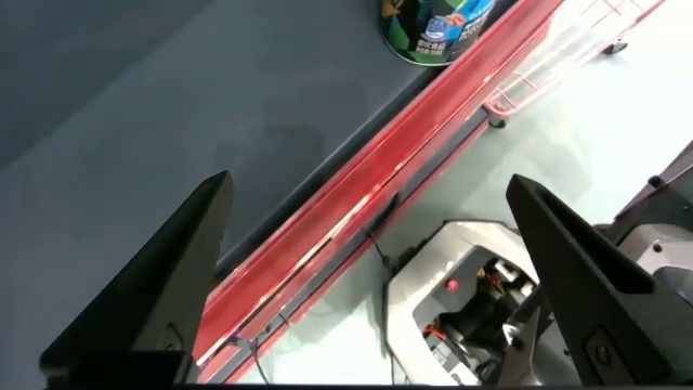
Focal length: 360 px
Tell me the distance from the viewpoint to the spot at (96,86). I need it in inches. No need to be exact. 9 in
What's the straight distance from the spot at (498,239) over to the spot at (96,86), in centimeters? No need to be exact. 93 cm
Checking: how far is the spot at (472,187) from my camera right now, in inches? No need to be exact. 46 in
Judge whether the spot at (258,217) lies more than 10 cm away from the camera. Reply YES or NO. YES
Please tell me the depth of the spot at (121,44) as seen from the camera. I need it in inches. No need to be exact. 9 in
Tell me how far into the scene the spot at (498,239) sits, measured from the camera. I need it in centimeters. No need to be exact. 94 cm
